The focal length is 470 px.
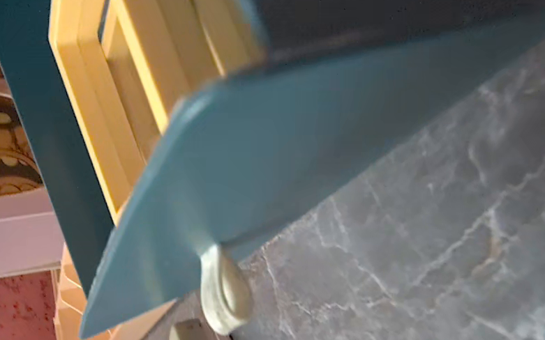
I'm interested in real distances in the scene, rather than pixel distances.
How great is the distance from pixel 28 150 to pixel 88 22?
0.774ft

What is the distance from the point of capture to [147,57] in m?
0.124

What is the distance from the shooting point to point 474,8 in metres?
0.067

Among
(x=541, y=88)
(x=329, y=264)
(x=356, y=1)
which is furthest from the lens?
(x=329, y=264)

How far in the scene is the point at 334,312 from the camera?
8.78 inches

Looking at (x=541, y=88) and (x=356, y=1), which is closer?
(x=356, y=1)

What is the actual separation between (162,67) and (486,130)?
0.321 ft

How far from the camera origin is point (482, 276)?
16.0 cm

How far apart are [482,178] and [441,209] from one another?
18mm

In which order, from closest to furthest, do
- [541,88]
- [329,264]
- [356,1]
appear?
[356,1] < [541,88] < [329,264]

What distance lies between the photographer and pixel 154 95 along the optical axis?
0.124m

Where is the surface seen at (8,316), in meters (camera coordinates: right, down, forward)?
(-0.398, 0.205, 0.627)

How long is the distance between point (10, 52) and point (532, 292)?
239 millimetres

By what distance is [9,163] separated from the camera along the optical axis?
37.1 centimetres

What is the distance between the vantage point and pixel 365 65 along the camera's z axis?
0.059 metres

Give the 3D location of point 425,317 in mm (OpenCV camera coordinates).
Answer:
(53, 51, 179)

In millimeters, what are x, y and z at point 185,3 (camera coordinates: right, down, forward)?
(-25, -43, 134)

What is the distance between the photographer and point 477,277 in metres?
0.162

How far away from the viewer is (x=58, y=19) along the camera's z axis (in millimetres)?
185

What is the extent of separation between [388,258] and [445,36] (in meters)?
0.141

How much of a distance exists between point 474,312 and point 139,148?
0.139 m

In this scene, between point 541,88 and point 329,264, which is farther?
point 329,264
